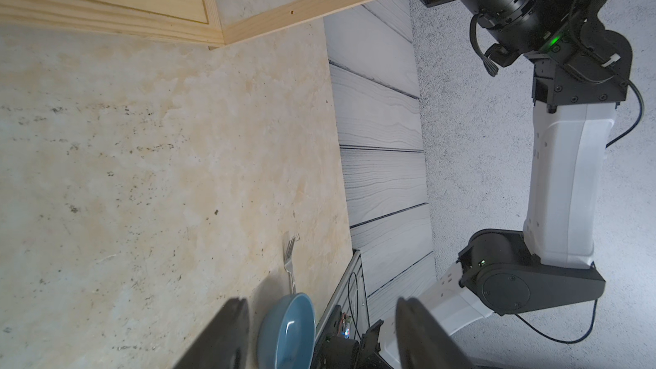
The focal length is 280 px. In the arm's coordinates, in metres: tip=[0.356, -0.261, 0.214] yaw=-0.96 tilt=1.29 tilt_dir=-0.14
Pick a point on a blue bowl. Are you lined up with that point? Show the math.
Blue bowl: at (293, 361)
Spot straight below the gripper: (19, 279)
Gap right in the image: about 0.323 m
Gap up in the image: about -0.136 m
Image right, in the arm's axes = (cos(yaw), sin(yaw)) = (cos(-0.96), sin(-0.96)) = (0.574, -0.819)
Image up, in the arm's axes = (-sin(yaw), cos(yaw)) = (0.819, 0.574)
Move = gap right * image right + gap up * image up = 0.323 * (0.574, -0.819) + (-0.136) * (0.819, 0.574) = (0.074, -0.343) m
New position = tip + move = (0.356, -0.261) + (0.074, -0.343) = (0.430, -0.604) m
Distance to move = sqrt(0.074^2 + (-0.343)^2) = 0.351 m
Lined up (within 0.02 m)? 0.351 >= 0.02, so no
